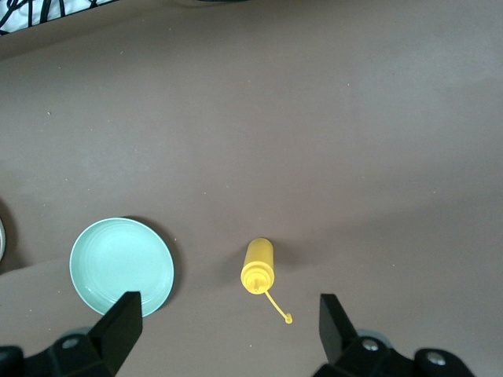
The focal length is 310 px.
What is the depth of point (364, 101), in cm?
52.7
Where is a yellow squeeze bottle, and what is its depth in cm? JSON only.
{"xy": [257, 272], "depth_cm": 42.0}
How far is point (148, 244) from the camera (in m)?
0.568
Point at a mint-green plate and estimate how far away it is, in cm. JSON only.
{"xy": [119, 255], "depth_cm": 57.5}
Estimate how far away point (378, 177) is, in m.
0.539
